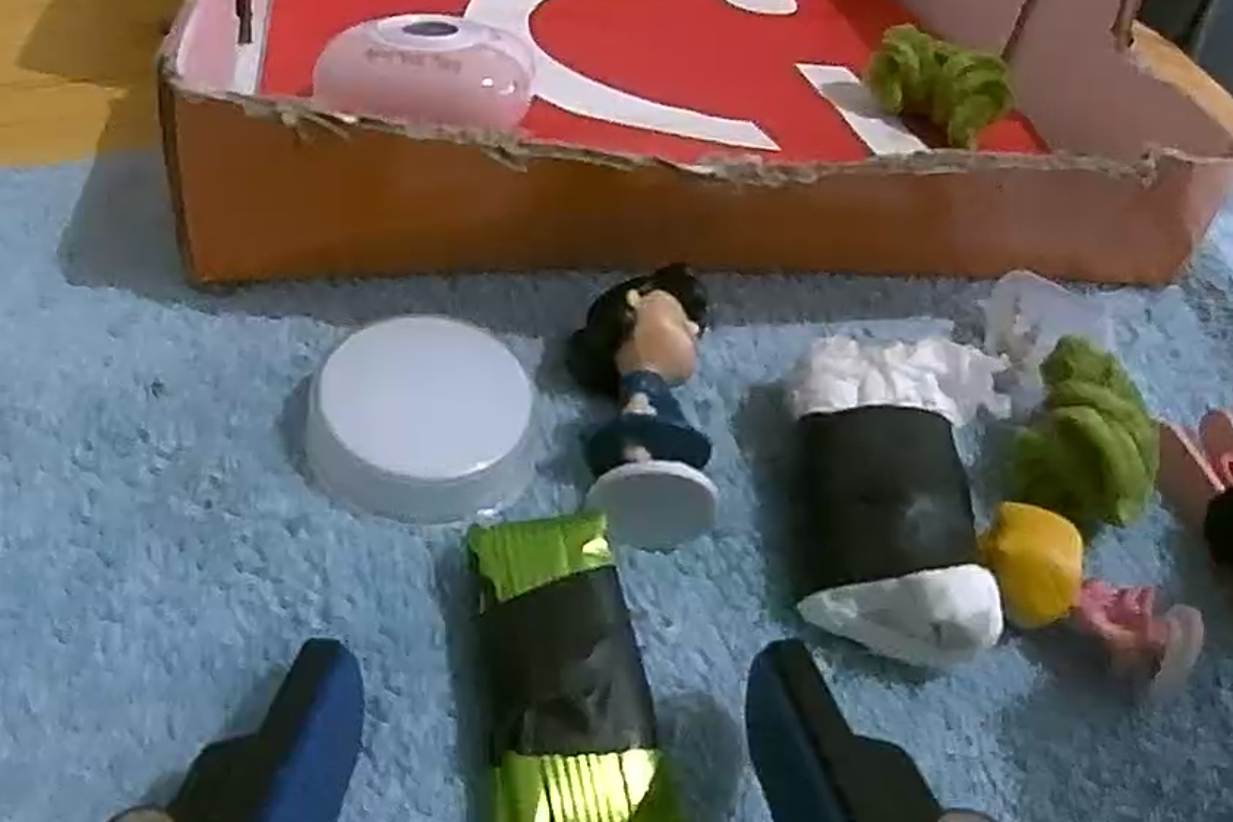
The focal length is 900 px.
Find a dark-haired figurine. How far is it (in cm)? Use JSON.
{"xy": [650, 399], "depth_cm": 14.8}
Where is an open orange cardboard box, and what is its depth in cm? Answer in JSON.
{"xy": [669, 208], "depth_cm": 16.2}
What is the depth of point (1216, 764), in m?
0.130
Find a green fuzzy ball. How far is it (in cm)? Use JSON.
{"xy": [940, 79], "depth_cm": 23.7}
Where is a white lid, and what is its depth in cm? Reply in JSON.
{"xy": [423, 416], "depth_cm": 14.4}
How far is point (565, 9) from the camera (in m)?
0.274
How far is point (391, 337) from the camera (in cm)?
15.3
